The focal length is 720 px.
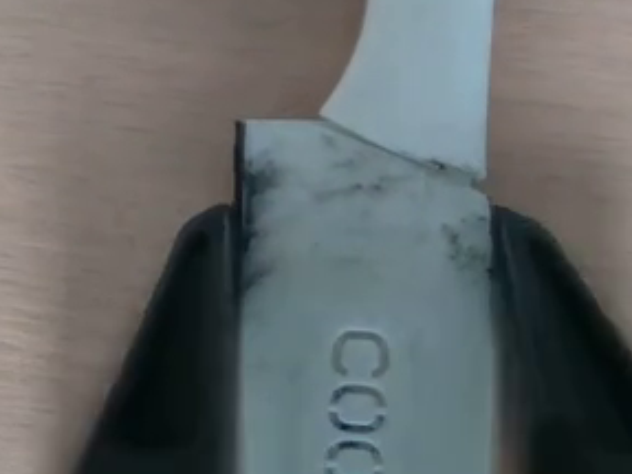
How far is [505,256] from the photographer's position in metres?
0.114

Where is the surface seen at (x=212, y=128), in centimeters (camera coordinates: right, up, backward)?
(-1.8, 1.9, -12.7)

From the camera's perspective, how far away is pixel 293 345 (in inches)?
4.55

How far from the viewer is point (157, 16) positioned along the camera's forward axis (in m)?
0.130

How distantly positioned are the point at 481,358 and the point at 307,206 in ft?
0.123

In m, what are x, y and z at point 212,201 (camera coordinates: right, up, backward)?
(-0.018, 0.006, -0.125)

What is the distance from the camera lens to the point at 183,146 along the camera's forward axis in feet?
0.417

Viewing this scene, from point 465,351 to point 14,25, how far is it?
0.099 meters

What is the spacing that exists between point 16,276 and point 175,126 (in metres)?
0.038

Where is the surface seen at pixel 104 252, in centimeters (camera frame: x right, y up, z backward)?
(-3.7, -0.3, -12.5)

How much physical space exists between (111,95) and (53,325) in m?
0.042

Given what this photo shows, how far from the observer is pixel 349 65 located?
12.2cm

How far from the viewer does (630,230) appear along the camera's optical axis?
124 mm

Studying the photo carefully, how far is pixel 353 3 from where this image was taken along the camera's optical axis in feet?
0.425

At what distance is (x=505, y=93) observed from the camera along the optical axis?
0.127 metres

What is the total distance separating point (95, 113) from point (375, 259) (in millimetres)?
56

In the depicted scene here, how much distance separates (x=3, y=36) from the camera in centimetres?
13.0

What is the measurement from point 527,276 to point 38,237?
0.083 metres
